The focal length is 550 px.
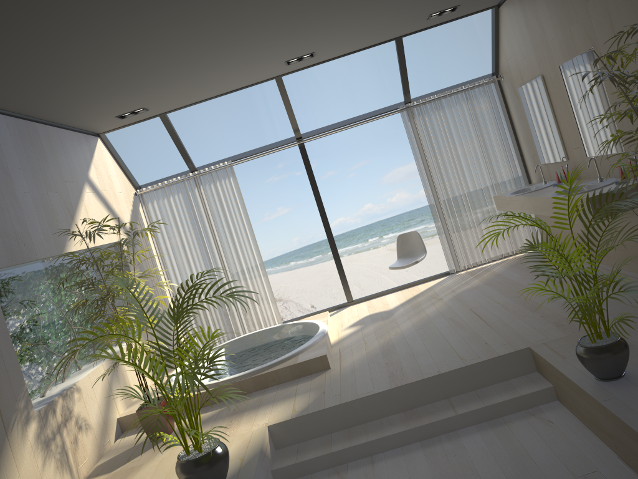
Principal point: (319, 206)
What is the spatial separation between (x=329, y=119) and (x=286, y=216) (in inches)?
127

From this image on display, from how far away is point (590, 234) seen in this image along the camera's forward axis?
2.97 m

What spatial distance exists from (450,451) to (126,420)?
275cm

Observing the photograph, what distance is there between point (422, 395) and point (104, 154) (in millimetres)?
4282

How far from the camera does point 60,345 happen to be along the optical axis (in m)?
4.18

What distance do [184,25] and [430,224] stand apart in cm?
1377

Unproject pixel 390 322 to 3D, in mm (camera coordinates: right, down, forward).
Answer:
(695, 1126, 5370)

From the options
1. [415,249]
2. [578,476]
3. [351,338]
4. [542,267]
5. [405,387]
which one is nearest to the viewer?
[578,476]

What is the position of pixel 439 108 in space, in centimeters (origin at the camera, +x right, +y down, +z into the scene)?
(142, -115, 649)

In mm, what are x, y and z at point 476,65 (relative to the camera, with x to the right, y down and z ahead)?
(4570, -4081, 15958)

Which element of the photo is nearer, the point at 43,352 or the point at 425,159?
the point at 43,352

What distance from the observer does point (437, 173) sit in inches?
257

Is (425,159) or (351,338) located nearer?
(351,338)

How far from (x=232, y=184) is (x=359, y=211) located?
34.8 ft

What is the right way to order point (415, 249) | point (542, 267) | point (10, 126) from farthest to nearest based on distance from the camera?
point (415, 249), point (10, 126), point (542, 267)

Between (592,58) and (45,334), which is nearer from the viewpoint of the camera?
(45,334)

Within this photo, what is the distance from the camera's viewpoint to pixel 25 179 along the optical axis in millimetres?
4319

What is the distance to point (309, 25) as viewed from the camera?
4.61 metres

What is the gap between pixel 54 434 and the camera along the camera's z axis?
3.70 m

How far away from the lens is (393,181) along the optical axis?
55.1ft

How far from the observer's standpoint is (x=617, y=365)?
9.21 ft

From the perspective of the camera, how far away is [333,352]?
4.95 meters

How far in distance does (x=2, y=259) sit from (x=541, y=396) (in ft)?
11.9
